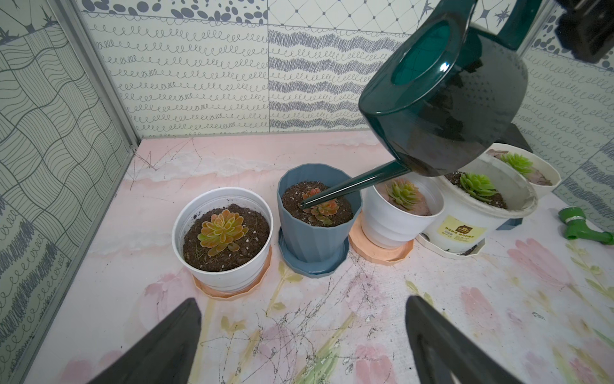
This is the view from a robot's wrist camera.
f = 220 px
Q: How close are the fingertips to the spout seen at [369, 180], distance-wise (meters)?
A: 0.242
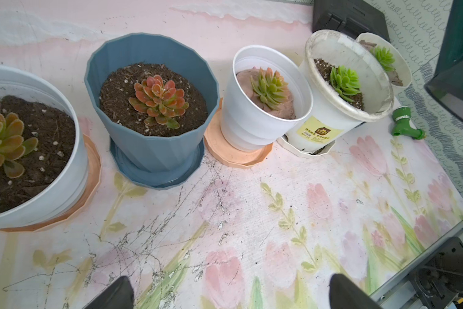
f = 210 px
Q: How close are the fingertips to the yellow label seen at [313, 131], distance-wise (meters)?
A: 0.323
